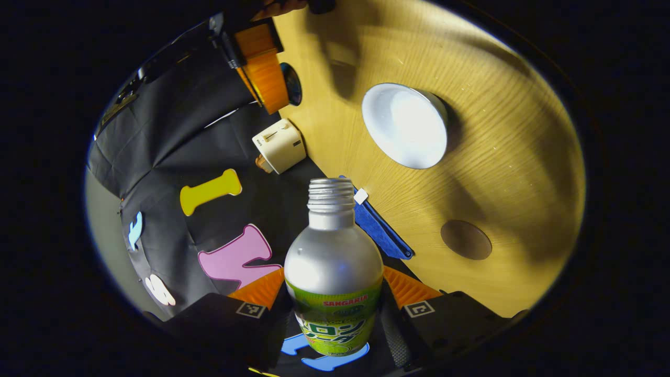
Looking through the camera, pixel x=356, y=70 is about 166mm away.
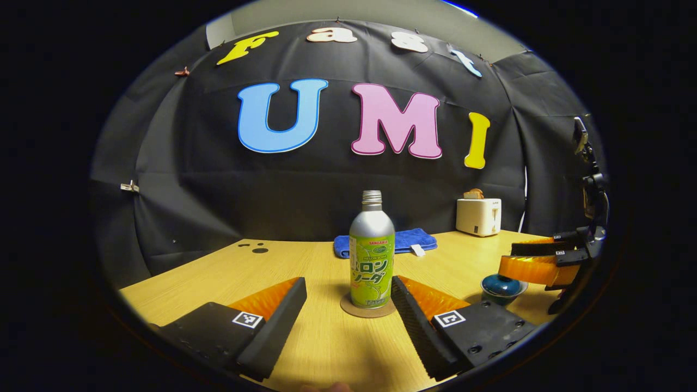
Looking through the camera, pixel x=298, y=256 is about 500mm away.
